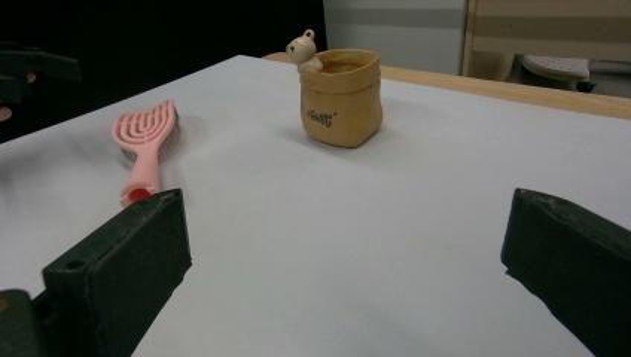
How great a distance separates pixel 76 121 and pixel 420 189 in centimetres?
54.8

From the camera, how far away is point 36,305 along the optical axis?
0.187 ft

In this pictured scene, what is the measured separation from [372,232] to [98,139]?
0.414 meters

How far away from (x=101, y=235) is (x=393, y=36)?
5.336 ft

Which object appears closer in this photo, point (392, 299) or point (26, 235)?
point (392, 299)

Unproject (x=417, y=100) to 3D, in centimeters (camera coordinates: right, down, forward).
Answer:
(12.3, -9.3, 38.7)

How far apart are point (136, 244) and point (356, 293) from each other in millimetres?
148

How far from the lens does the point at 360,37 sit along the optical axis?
1603 mm

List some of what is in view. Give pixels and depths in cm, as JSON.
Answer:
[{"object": "pouch", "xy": [341, 95], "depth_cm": 28.9}]

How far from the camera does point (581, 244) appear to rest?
0.060m

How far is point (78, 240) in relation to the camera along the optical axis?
27.2 cm

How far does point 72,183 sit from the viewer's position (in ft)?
1.169

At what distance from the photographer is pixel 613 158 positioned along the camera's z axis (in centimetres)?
25.0

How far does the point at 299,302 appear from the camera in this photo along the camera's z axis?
19.2 cm

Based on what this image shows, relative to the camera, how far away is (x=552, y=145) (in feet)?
0.907

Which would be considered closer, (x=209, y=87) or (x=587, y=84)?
(x=209, y=87)

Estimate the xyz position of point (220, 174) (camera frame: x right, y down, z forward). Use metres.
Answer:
(-0.093, -0.003, 0.321)

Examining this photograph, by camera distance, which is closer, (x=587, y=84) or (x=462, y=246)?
(x=462, y=246)
